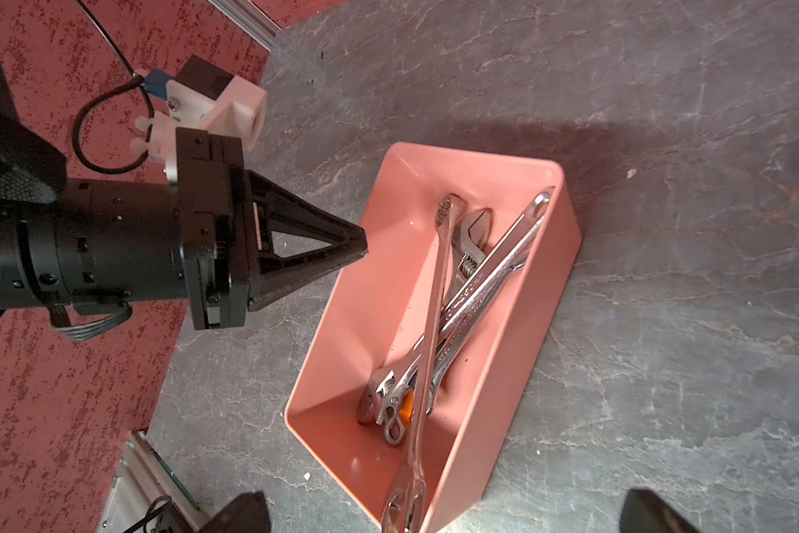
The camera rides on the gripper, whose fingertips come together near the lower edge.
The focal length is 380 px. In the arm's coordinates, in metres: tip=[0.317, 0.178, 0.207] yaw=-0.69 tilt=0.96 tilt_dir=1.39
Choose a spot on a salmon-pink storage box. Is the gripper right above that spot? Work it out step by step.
Salmon-pink storage box: pixel (375, 313)
Spot straight below the gripper: (613, 472)
Gap right in the image ≈ -0.181 m
Gap up in the image ≈ 0.119 m
Image right, in the arm's axes = (cos(yaw), sin(yaw)) = (cos(-0.69), sin(-0.69)) = (0.771, -0.637)
Image up, in the arm's axes = (-sin(yaw), cos(yaw)) = (0.637, 0.771)
Move = gap right * image right + gap up * image up = -0.181 * (0.771, -0.637) + 0.119 * (0.637, 0.771) = (-0.064, 0.207) m
Goal = tip + move = (0.317, 0.178) + (-0.064, 0.207) = (0.253, 0.385) m
Distance to move = sqrt((-0.064)^2 + 0.207^2) = 0.217 m
Lined up (within 0.02 m)? 0.217 >= 0.02, so no
